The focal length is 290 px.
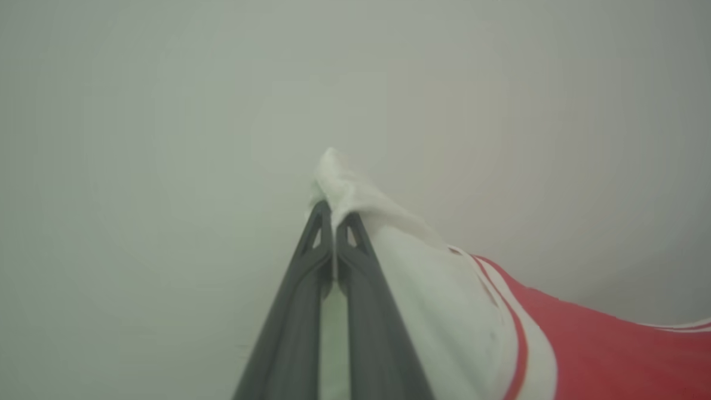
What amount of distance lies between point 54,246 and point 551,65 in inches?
19.21

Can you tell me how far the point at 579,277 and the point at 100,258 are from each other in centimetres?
47.0

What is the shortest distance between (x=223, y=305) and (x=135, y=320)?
8.8 centimetres

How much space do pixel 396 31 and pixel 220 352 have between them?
34.3cm

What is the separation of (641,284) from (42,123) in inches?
24.04

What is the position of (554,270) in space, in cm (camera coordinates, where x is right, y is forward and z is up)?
(20.1, 30.1, -7.1)

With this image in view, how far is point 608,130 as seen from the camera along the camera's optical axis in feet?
0.92

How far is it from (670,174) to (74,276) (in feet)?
2.00

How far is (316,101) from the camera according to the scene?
9.81 inches

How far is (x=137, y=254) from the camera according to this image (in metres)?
0.26

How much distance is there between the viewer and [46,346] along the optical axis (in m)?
0.27

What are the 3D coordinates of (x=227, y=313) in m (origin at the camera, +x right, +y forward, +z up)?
(-0.123, 0.279, -0.109)

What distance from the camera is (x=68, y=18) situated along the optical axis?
0.713 feet

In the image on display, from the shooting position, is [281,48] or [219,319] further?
[219,319]

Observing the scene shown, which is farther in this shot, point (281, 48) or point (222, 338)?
point (222, 338)

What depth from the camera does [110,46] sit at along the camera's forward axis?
0.23 m

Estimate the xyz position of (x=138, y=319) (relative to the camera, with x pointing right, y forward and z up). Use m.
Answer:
(-0.209, 0.273, -0.115)

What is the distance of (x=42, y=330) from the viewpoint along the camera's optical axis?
0.27 meters

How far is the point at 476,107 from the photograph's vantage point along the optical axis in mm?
264

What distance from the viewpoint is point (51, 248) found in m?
0.25
